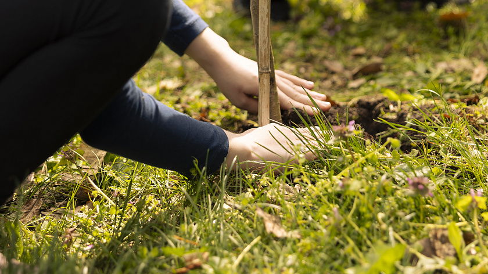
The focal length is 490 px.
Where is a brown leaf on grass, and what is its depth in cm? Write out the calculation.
Pixel: (274, 224)
Edges: (255, 210), (300, 237)
Size in the image = √((300 − 255)² + (237 − 210)²) = 52 px
Physical size ≈ 6.5 cm
Depth = focal length × physical size ÷ size in the image = 490 × 6.5 ÷ 52 = 61.2 cm
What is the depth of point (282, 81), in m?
0.886
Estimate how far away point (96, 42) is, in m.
0.596
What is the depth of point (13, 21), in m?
0.580
